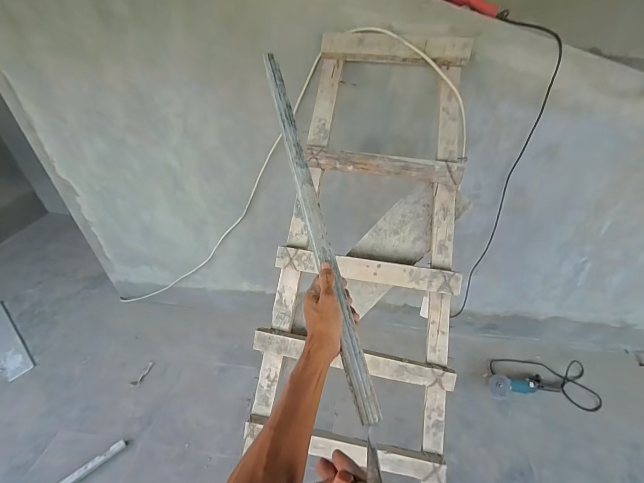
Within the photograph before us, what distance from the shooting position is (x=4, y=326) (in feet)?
6.063

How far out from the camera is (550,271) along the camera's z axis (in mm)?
1481

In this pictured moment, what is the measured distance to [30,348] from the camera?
5.729 feet

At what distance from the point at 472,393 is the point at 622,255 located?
90.7 centimetres

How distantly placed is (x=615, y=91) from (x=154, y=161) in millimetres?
1742

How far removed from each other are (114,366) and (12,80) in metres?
1.371

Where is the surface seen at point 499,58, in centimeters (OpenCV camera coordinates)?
(55.6, -57.3, 99.1)

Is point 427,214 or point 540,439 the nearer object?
point 427,214

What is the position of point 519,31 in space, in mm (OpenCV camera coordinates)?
(583, -621, 932)

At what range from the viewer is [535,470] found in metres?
1.252

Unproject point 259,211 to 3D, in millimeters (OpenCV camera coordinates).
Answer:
(-289, -137, 1466)

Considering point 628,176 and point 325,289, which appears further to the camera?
point 628,176

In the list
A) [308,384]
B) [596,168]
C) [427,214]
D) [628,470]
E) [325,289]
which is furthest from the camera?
[628,470]

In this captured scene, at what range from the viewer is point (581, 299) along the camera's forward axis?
152.1 centimetres

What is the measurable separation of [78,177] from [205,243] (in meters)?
0.665

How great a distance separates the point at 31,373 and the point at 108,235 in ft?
2.626

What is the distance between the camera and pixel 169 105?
123.7 centimetres

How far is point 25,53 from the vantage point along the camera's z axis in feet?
3.928

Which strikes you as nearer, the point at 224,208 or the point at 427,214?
the point at 427,214

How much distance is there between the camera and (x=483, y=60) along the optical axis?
3.293 ft

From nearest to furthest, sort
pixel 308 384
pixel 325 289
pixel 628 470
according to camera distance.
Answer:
pixel 308 384, pixel 325 289, pixel 628 470

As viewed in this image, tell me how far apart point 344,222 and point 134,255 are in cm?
126.6

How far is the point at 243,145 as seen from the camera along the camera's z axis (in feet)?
4.225
